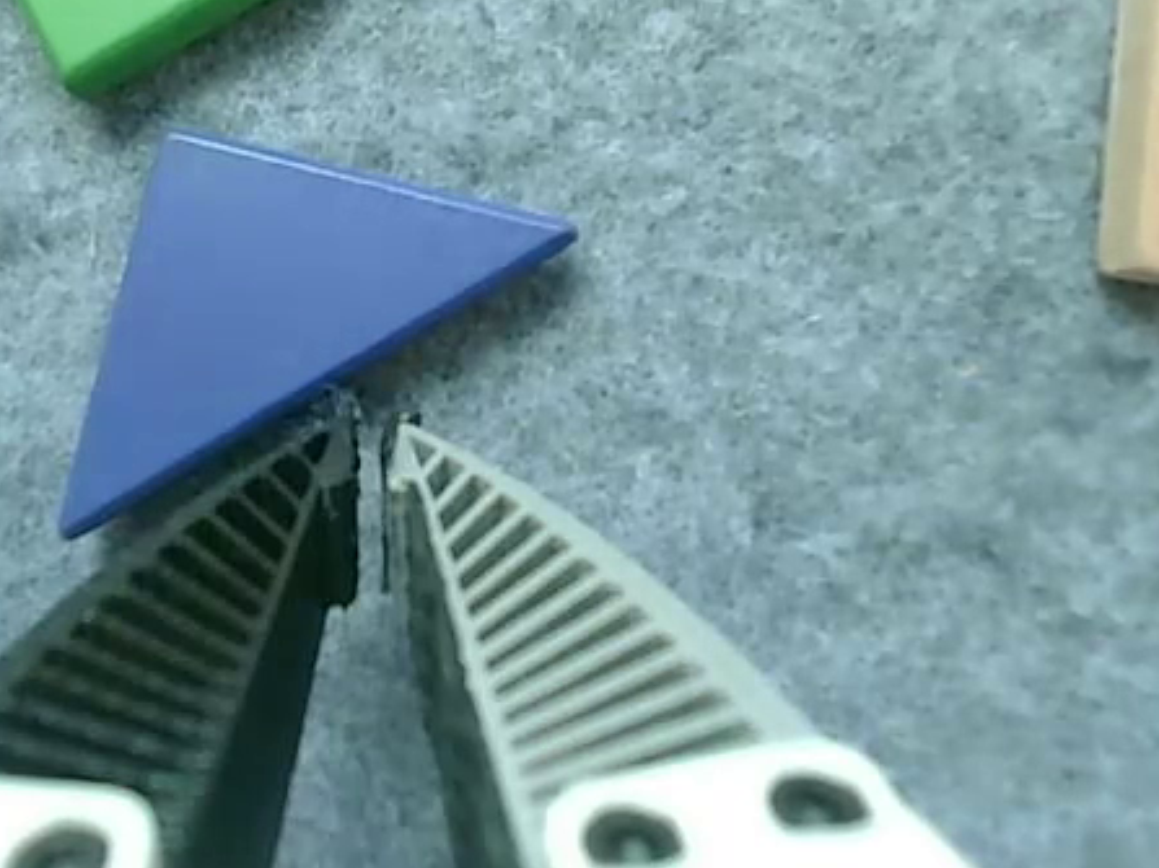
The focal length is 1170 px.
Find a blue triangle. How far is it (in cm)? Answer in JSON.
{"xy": [281, 268], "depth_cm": 12.7}
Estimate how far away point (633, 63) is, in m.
0.136
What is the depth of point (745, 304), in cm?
13.2
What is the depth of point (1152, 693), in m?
0.124
